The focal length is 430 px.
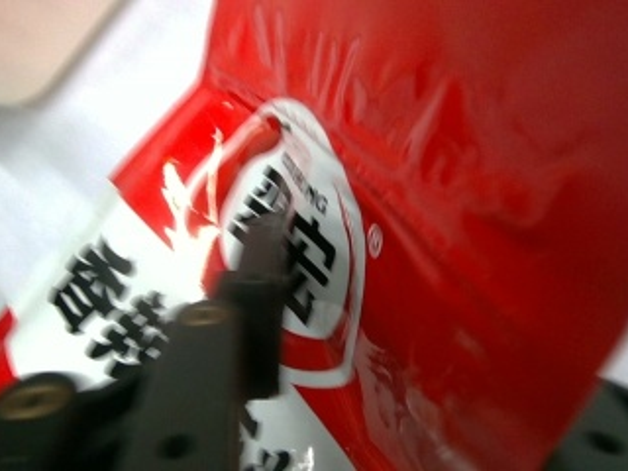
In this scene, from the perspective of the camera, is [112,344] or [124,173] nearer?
[112,344]

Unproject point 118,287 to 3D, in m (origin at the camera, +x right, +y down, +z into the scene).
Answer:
(-0.050, 0.013, 0.109)

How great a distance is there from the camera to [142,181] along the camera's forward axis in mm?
139

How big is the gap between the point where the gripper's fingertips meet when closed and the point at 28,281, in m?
0.120

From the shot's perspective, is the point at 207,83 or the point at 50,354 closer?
the point at 50,354

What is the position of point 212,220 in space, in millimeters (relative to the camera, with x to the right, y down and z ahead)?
(-28, -4, 118)

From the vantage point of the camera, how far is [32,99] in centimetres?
17.1

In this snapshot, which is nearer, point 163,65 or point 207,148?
point 207,148

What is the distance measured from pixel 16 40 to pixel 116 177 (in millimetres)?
59

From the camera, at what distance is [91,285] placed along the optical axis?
11.2 centimetres

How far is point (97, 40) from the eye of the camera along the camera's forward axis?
0.576 feet

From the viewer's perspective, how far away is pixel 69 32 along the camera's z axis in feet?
0.536

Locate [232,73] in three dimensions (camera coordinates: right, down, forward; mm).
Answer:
(-29, -58, 153)

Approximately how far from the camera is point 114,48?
17.6 centimetres

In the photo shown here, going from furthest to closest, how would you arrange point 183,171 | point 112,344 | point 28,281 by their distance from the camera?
point 28,281 > point 183,171 > point 112,344

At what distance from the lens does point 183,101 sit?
156 mm

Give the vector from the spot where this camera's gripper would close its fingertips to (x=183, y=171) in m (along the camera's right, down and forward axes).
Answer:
(-0.048, -0.026, 0.021)

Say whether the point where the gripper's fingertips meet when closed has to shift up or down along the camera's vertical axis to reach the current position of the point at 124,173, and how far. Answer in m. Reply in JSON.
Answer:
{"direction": "up", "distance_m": 0.028}

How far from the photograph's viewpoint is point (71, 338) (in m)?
0.108

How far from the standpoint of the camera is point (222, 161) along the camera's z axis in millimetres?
131

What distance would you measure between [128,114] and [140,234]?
2.65 inches

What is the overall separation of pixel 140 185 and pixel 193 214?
0.030 m

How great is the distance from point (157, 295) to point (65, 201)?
0.083m

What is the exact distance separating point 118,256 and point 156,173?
34mm

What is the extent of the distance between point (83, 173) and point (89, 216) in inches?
0.87

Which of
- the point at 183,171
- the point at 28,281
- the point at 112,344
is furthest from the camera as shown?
the point at 28,281
